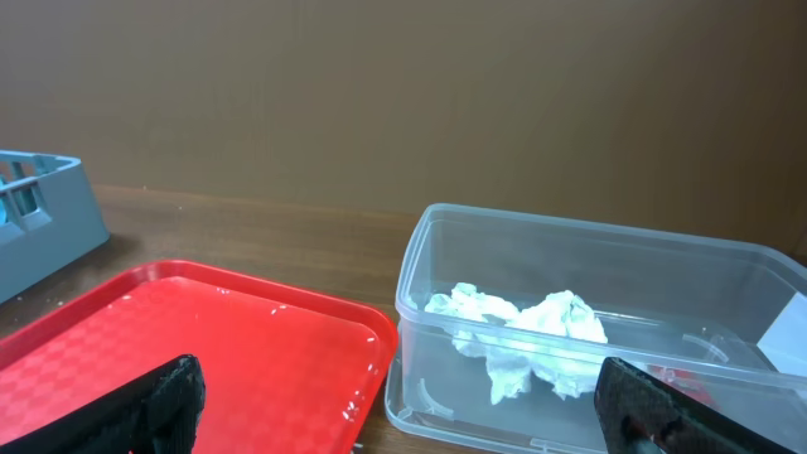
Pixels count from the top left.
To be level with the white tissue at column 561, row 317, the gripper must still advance 22 cm.
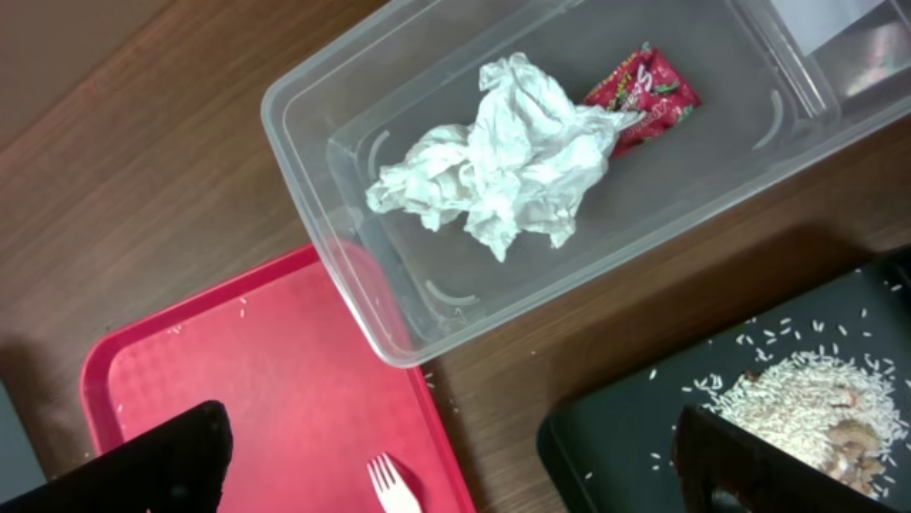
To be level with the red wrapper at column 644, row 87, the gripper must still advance 26 cm.
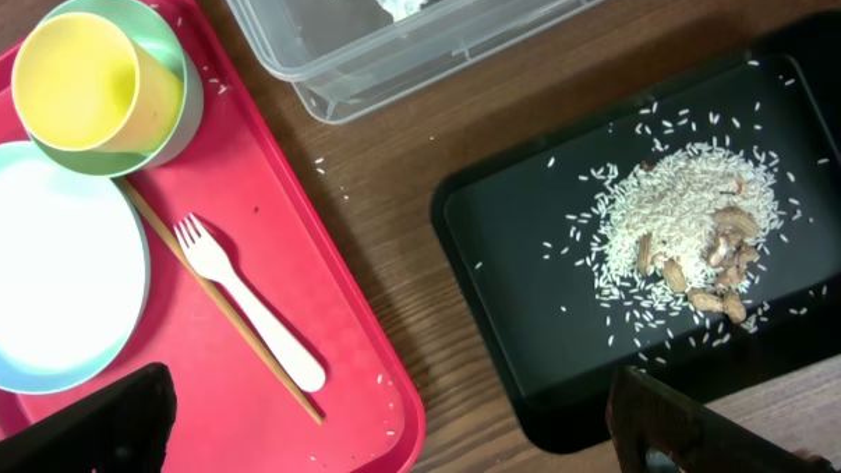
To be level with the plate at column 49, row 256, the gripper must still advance 23 cm.
